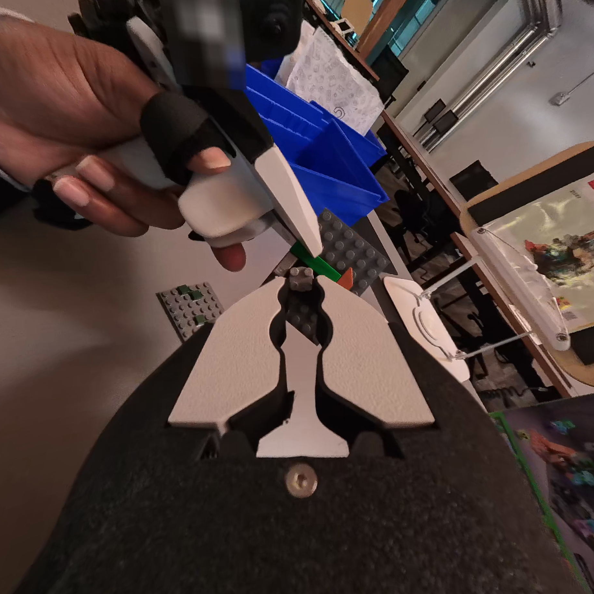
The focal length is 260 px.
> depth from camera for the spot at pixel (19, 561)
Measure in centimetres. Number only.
12.2
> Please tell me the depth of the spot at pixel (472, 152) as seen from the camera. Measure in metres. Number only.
4.106
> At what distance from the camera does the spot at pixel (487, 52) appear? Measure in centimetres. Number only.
383.9
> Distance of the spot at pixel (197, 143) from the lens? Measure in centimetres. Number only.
11.3
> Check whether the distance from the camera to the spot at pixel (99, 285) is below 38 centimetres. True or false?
True.
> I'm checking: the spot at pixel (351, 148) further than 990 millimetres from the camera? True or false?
False.
